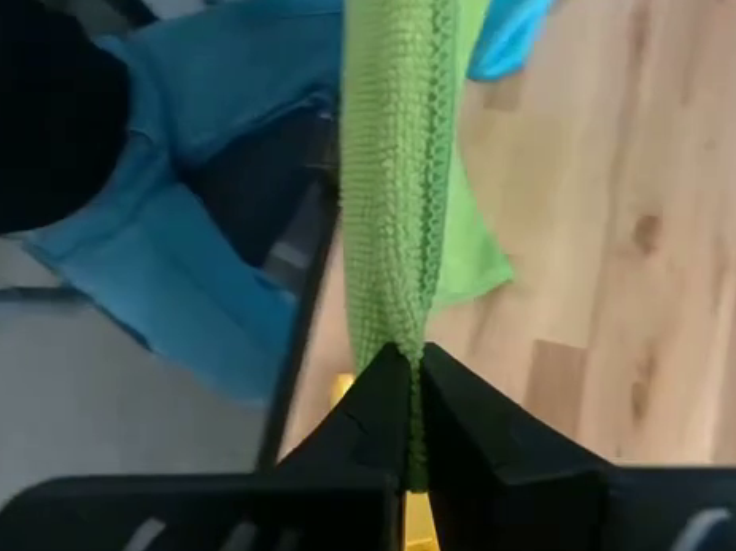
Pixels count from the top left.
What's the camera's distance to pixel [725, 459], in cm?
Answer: 35.9 cm
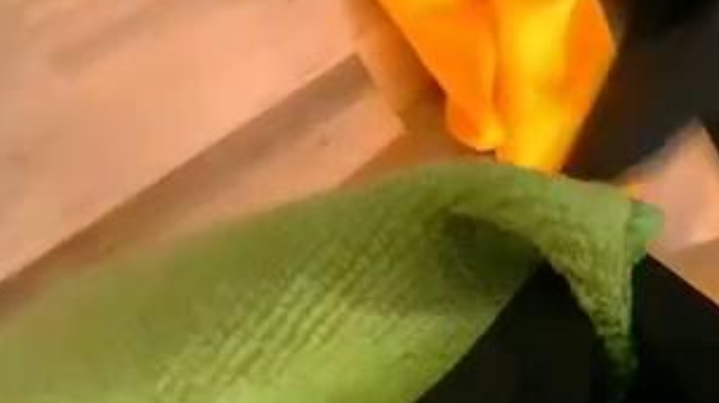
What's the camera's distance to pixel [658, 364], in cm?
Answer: 6.9 cm
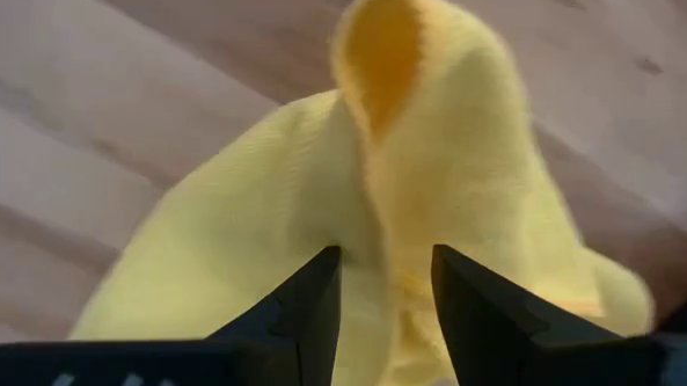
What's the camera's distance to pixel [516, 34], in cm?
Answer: 12.2 cm
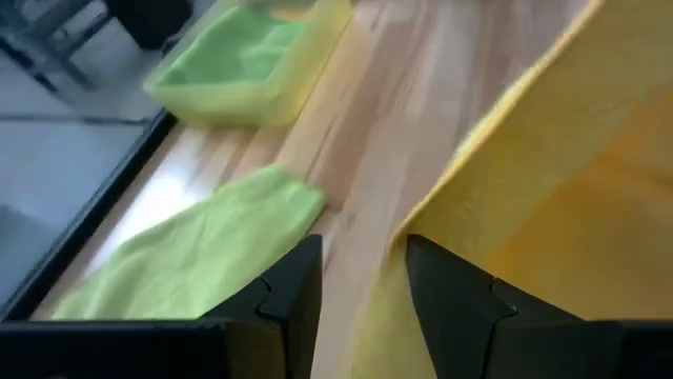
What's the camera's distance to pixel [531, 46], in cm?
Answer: 33.4 cm
